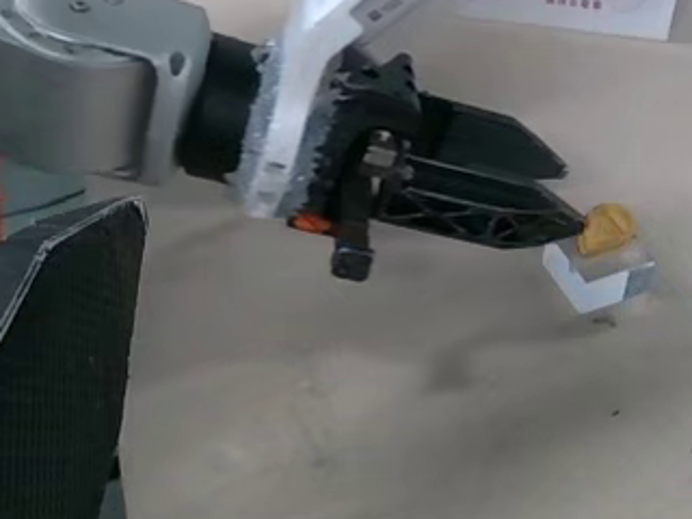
Which one is closer to the lens, the point at (63, 137) or the point at (215, 487), in this image? Reply in plain English.
Answer:
The point at (63, 137).
Could you tell me how far apart the point at (7, 11) and the point at (94, 137) really are, in cm? Round it. Reply in plain English.
Answer:
My estimate is 4cm.
Estimate the distance from the camera to the point at (115, 98). Measure in cm. Round it. Reply in plain English.
Answer:
I'd say 23cm.
